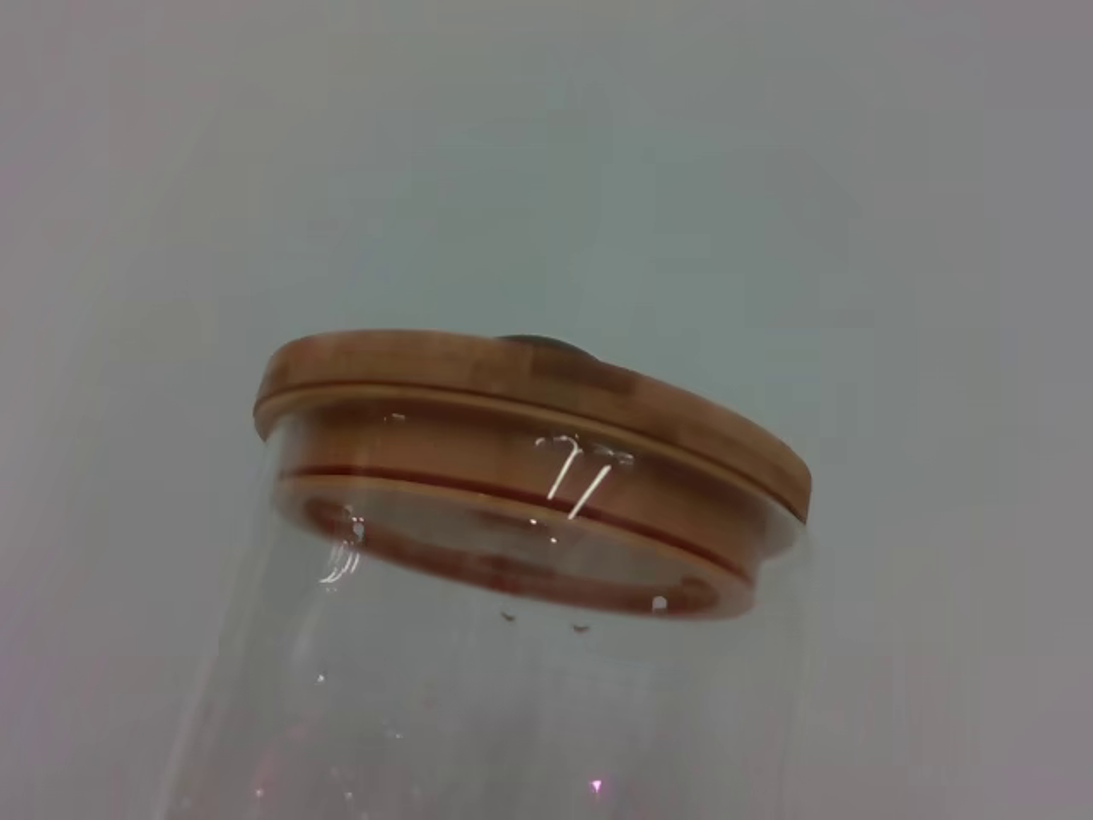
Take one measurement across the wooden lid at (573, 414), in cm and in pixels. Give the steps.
Physical size ≈ 13.5 cm
Endpoints: (267, 368), (789, 447)
Apparent size = √((789 − 267)² + (447 − 368)²) = 528 px
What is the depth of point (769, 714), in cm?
37.8
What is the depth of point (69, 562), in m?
0.378
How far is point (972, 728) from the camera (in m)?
0.362
